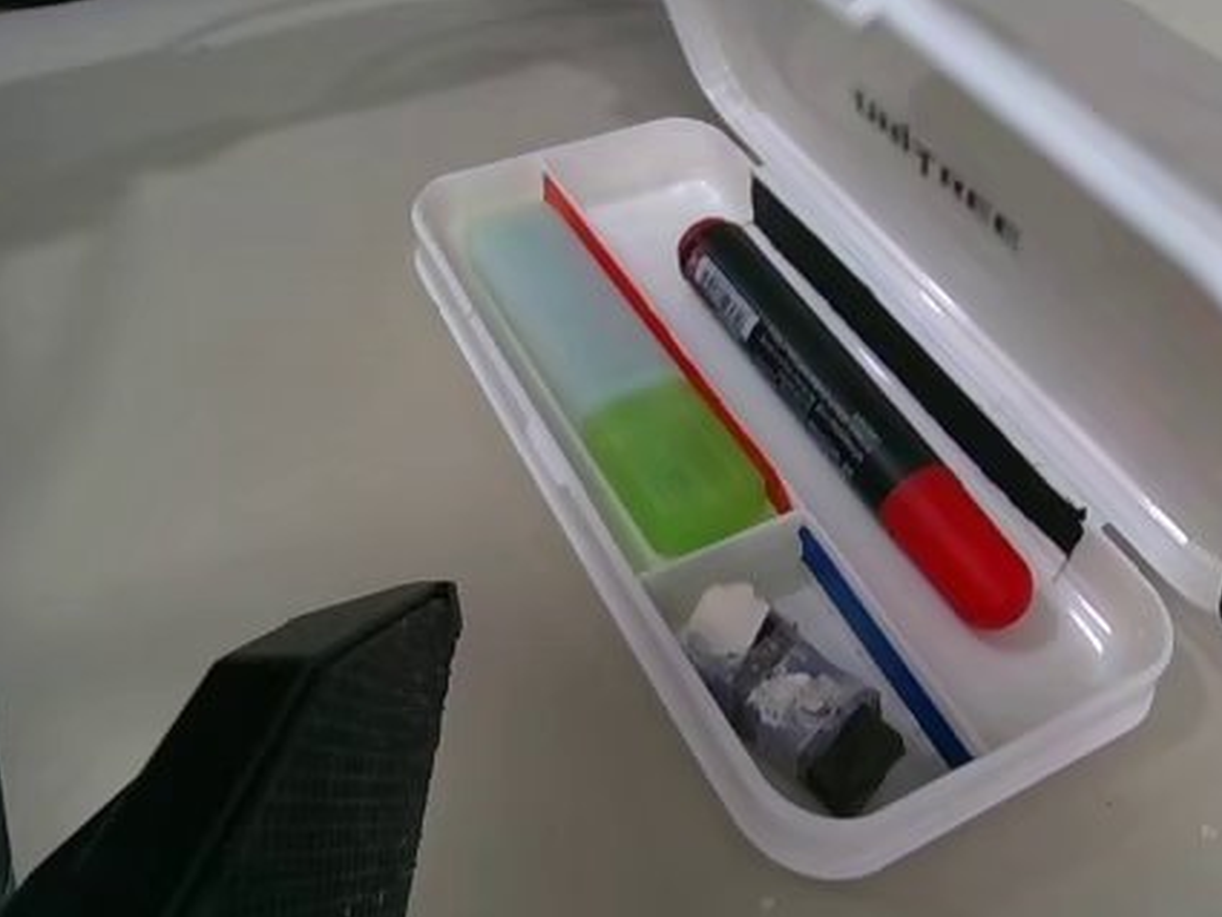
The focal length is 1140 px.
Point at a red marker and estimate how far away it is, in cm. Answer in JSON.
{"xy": [881, 455], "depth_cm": 23.9}
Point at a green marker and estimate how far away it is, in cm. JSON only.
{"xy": [685, 481], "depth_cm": 23.0}
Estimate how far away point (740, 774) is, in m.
0.20
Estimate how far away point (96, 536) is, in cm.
24.1
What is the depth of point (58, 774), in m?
0.20
